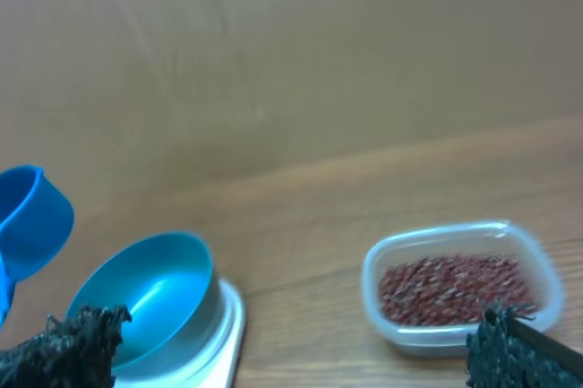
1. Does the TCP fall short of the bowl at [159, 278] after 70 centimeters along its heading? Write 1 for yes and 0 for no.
0
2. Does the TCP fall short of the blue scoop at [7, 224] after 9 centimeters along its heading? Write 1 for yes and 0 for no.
1
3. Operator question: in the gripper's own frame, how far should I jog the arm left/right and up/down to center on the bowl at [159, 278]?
To line the gripper up with the bowl at [159, 278] in its own frame, it should move 17.8 centimeters to the left and 21.5 centimeters down.
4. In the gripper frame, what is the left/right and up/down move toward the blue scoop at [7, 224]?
It's 20.7 centimeters to the left and 5.5 centimeters down.
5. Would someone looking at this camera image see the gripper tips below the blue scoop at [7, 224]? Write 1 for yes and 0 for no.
1.
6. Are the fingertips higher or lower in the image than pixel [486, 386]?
In the image, the fingertips appear higher than pixel [486, 386].
